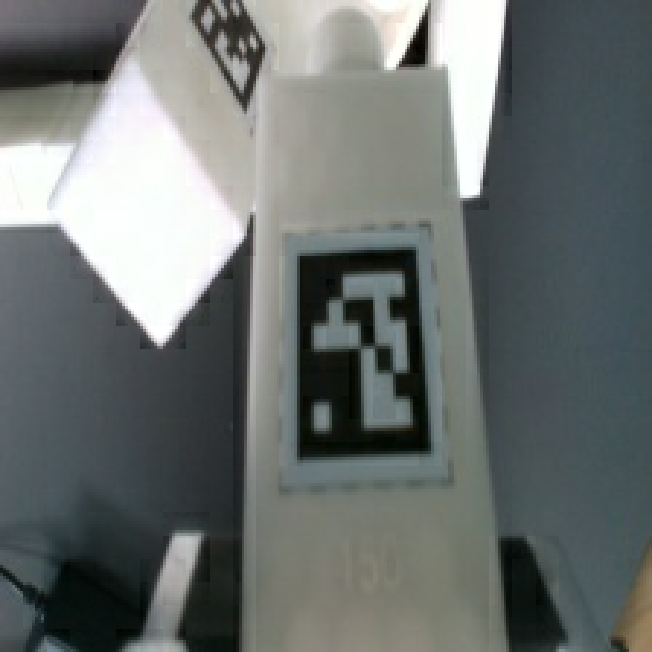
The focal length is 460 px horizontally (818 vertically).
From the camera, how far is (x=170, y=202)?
0.374 feet

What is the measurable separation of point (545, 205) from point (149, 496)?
0.255 metres

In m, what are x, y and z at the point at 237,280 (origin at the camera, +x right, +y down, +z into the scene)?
(-0.049, -0.012, 0.238)

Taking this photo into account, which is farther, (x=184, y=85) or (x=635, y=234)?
(x=635, y=234)

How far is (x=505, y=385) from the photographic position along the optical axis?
10.70 inches

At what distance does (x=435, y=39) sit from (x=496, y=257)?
8.4 centimetres

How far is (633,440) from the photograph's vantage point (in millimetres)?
293

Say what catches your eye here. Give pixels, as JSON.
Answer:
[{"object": "held leg", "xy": [356, 321]}]

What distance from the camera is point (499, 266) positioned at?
9.41 inches

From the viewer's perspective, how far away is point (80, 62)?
0.636ft

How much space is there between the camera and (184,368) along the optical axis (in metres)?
0.260

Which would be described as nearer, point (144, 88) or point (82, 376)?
point (144, 88)

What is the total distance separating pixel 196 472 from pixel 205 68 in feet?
0.671

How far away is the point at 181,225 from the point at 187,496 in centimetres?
21.0

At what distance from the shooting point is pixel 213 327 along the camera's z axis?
0.820 feet

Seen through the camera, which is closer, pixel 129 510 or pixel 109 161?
pixel 109 161

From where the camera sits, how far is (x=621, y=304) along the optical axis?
0.250 m

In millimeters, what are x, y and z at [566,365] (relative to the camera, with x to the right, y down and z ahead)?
(136, 15, 266)
